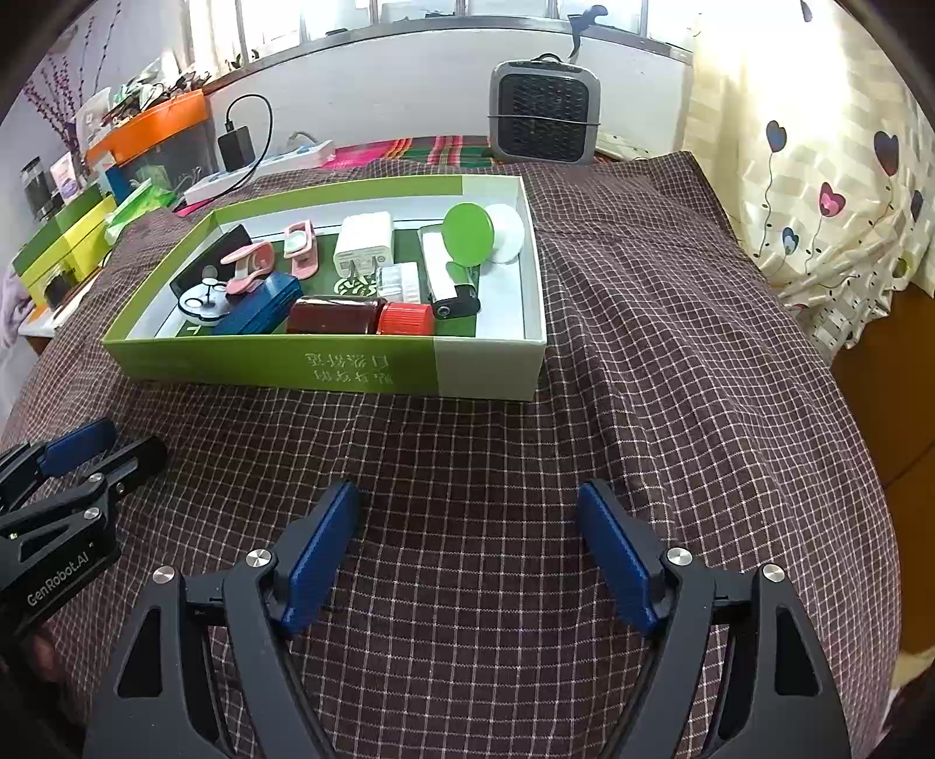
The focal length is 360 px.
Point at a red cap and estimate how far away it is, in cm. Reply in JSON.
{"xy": [401, 317], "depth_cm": 13.0}
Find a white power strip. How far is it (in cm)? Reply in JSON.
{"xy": [310, 156], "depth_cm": 37.6}
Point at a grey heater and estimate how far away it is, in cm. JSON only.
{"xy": [543, 104], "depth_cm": 27.3}
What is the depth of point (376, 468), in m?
0.12
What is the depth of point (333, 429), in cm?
13.4
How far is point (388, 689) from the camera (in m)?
0.08
